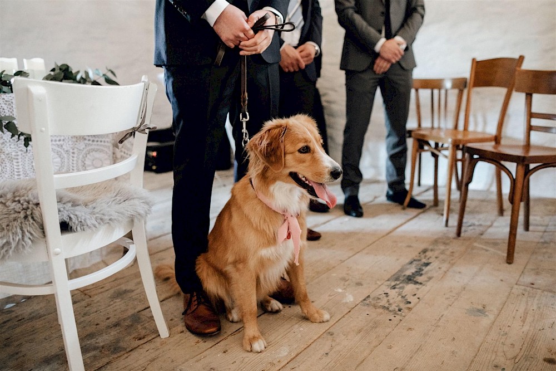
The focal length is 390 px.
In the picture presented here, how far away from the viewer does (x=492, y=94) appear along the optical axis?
3.00 m

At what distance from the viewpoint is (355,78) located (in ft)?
8.78

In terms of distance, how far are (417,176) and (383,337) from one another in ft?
7.37

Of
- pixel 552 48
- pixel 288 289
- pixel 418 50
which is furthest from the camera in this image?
pixel 418 50

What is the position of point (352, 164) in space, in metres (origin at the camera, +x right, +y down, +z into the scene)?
(0.52, -0.15, 2.77)

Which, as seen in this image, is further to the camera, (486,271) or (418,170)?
(418,170)

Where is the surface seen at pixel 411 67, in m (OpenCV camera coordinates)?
(0.91, -0.81, 2.69)

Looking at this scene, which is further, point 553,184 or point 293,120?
point 553,184

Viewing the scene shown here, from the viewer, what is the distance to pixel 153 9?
4133 mm

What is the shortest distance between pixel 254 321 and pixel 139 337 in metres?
0.43

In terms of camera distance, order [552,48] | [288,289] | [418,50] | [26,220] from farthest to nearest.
[418,50], [552,48], [288,289], [26,220]

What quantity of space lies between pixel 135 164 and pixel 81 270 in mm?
909

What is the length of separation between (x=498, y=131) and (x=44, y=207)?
8.05ft

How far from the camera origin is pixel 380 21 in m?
2.63

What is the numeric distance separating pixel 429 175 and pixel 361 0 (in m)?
1.56

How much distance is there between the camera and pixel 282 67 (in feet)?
7.65

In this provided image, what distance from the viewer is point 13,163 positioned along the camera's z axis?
60.7 inches

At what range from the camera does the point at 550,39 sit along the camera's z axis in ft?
9.00

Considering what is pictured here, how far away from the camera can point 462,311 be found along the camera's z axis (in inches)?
60.7

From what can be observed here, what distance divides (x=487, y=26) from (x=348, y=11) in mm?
1167

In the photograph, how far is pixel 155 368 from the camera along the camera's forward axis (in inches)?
49.6

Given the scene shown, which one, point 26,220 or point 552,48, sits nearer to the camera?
point 26,220

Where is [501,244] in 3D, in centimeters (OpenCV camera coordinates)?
(122, 32, 216)
